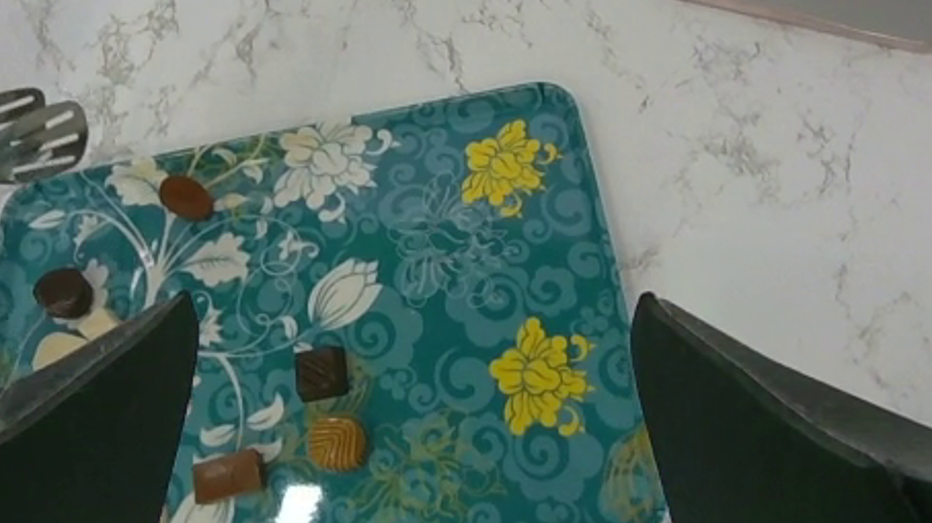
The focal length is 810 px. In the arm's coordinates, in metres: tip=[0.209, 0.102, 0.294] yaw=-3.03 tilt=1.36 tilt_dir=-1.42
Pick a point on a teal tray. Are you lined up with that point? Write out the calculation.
Teal tray: pixel (430, 236)
Going straight down, the gripper lands at: (525, 512)
Offset right in the picture ~ -0.044 m
Offset up in the picture ~ 0.154 m
Picture right, in the arm's axes = (cos(yaw), sin(yaw)) = (cos(-3.03), sin(-3.03)) = (-0.994, -0.111)
Picture up, in the arm's axes = (-sin(yaw), cos(yaw)) = (0.111, -0.994)
Move = offset right * picture right + offset up * picture up = -0.044 * (-0.994, -0.111) + 0.154 * (0.111, -0.994) = (0.061, -0.148) m
Goal = tip + move = (0.209, 0.102) + (0.061, -0.148) = (0.270, -0.046) m
Length of the move = sqrt(0.061**2 + (-0.148)**2) = 0.160 m
Lined up (within 0.02 m)? 0.160 >= 0.02, so no
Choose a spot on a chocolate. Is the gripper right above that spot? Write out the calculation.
Chocolate: pixel (321, 368)
Going straight down, the gripper lands at: (525, 512)
Offset right in the picture ~ -0.103 m
Offset up in the picture ~ 0.075 m
Picture right, in the arm's axes = (cos(yaw), sin(yaw)) = (cos(-3.03), sin(-3.03)) = (-0.994, -0.111)
Picture up, in the arm's axes = (-sin(yaw), cos(yaw)) = (0.111, -0.994)
Move = offset right * picture right + offset up * picture up = -0.103 * (-0.994, -0.111) + 0.075 * (0.111, -0.994) = (0.111, -0.063) m
Goal = tip + move = (0.209, 0.102) + (0.111, -0.063) = (0.320, 0.039) m
Length of the move = sqrt(0.111**2 + (-0.063)**2) = 0.128 m
Lined up (within 0.02 m)? 0.128 >= 0.02, so no
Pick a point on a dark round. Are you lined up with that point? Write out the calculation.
Dark round: pixel (64, 292)
Going straight down, the gripper lands at: (525, 512)
Offset right in the picture ~ -0.262 m
Offset up in the picture ~ 0.129 m
Picture right, in the arm's axes = (cos(yaw), sin(yaw)) = (cos(-3.03), sin(-3.03)) = (-0.994, -0.111)
Picture up, in the arm's axes = (-sin(yaw), cos(yaw)) = (0.111, -0.994)
Move = offset right * picture right + offset up * picture up = -0.262 * (-0.994, -0.111) + 0.129 * (0.111, -0.994) = (0.275, -0.099) m
Goal = tip + move = (0.209, 0.102) + (0.275, -0.099) = (0.484, 0.003) m
Length of the move = sqrt(0.275**2 + (-0.099)**2) = 0.292 m
Lined up (within 0.02 m)? 0.292 >= 0.02, so no
